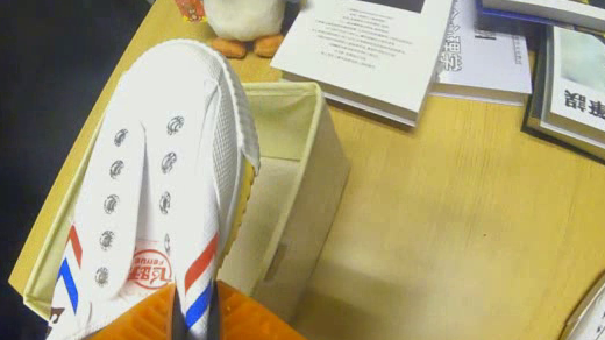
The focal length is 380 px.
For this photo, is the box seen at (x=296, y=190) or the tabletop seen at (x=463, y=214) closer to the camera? the box
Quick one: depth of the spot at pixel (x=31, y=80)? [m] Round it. 0.77 m
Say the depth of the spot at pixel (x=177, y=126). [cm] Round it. 14 cm
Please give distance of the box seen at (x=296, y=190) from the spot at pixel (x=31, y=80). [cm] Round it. 90 cm
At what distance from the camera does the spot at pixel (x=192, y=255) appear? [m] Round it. 0.12 m
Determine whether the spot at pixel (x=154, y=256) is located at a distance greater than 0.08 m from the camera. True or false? true
